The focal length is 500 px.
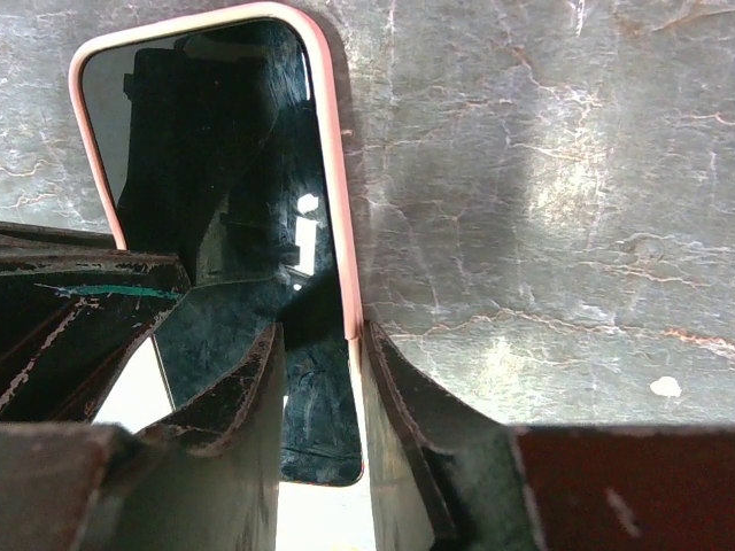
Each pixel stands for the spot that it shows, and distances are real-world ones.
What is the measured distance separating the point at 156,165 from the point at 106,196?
0.069 ft

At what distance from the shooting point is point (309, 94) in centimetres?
12.6

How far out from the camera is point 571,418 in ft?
0.50

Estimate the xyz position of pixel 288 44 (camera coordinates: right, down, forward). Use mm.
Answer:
(-20, -58, 122)

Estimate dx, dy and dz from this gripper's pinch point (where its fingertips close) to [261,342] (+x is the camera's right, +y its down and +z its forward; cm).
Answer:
(-1.4, -0.1, -2.5)

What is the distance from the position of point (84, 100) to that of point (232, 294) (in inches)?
2.81

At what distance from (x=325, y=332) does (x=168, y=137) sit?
0.07 metres

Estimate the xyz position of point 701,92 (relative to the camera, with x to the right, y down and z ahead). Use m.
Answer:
(0.074, -0.041, 0.115)

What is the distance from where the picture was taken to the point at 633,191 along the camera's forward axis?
0.13m

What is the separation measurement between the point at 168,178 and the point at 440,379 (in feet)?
0.34

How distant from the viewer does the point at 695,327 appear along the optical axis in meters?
0.14

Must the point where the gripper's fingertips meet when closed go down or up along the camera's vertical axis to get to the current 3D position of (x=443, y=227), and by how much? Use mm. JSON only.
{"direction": "up", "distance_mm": 31}

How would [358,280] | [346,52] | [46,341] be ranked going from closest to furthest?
[46,341] < [346,52] < [358,280]

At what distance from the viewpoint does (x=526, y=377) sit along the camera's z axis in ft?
0.50

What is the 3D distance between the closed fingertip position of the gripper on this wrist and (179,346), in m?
0.05

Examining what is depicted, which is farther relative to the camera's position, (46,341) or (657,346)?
(657,346)

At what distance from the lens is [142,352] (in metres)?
0.18

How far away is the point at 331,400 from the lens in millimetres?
161

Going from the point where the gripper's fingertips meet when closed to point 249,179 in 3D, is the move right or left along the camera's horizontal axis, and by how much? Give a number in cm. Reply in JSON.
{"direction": "left", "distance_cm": 2.0}

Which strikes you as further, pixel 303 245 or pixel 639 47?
pixel 303 245

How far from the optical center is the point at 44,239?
0.13 metres

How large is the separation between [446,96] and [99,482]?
0.12 metres

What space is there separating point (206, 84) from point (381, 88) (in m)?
0.05

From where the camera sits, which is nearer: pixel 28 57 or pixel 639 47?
pixel 639 47

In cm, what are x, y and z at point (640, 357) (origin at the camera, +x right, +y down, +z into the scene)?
(7.5, 2.3, 14.1)

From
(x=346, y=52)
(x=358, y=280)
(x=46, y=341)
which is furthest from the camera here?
(x=358, y=280)

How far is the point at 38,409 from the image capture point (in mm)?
108
